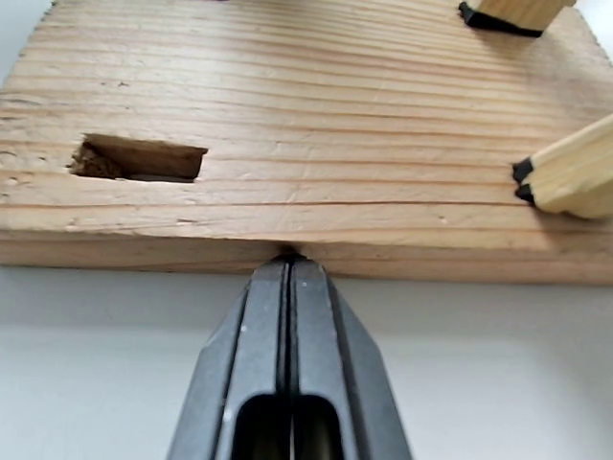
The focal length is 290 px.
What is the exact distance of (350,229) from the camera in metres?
0.092

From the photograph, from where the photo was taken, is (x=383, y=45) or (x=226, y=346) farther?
(x=383, y=45)

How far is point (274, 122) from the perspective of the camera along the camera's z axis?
11.0 centimetres

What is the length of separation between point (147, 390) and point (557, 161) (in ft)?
0.498

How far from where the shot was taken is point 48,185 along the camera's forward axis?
3.41 inches

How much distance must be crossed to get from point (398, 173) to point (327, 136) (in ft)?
0.099

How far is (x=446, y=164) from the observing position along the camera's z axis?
0.111 metres

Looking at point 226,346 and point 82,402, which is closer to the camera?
point 226,346

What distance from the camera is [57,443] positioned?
0.266 feet

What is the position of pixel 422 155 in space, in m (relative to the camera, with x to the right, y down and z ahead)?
(0.048, -0.035, 0.112)

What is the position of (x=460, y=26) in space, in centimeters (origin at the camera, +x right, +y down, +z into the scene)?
(9.0, -12.3, 16.2)

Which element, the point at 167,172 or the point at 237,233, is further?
the point at 167,172

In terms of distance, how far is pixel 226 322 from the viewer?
0.221ft

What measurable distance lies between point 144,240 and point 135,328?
0.105ft

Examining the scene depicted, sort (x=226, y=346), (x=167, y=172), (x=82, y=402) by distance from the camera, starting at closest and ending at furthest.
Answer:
(x=226, y=346)
(x=82, y=402)
(x=167, y=172)

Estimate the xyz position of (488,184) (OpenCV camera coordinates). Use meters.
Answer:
(0.071, -0.023, 0.109)

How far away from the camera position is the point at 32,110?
9.8 cm

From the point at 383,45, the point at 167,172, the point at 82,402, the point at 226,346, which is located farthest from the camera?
the point at 383,45

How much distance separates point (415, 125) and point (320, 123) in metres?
0.040

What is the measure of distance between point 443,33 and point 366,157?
4.24 inches

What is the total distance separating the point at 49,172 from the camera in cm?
8.9

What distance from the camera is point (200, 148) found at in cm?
10.0

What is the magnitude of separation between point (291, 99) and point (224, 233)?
65 mm
